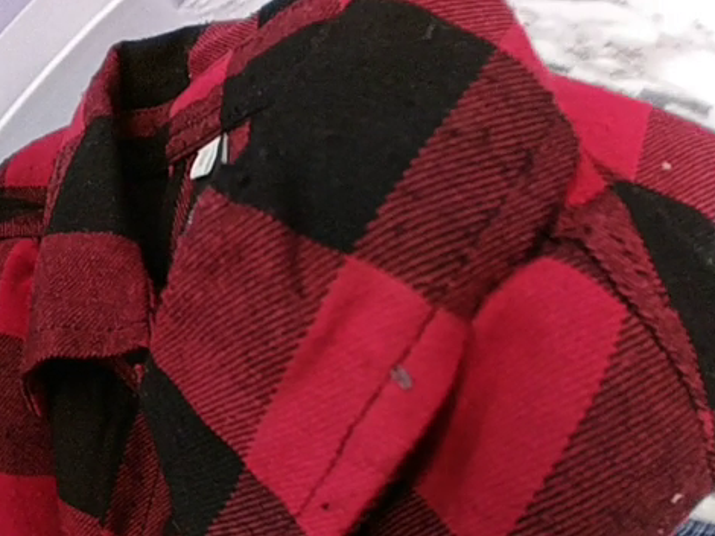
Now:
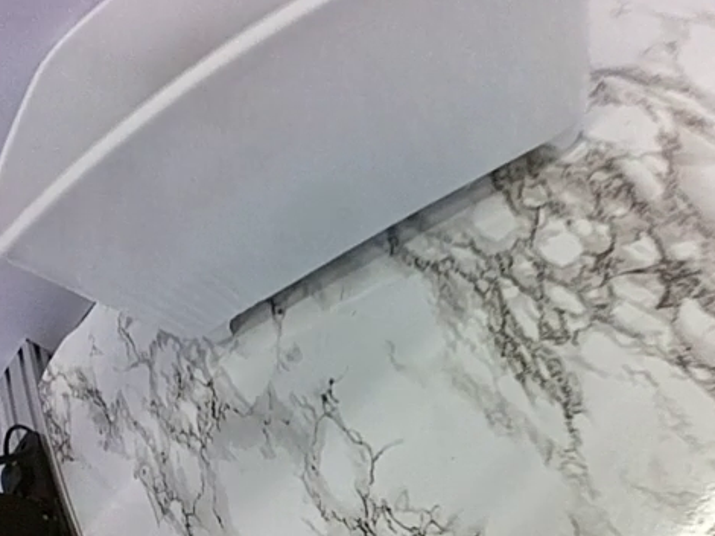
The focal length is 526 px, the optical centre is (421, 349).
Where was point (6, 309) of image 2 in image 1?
out of view
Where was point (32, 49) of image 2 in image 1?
out of view
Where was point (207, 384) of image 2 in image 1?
hidden
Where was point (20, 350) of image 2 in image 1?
out of view
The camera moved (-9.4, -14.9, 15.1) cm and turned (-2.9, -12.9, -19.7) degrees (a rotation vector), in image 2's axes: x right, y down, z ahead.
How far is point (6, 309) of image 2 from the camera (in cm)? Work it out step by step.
In image 1: out of view, so can't triangulate
Depth by eye: about 40.2 cm
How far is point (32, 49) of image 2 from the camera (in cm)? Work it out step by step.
In image 1: out of view, so can't triangulate
Depth by eye: about 29.1 cm
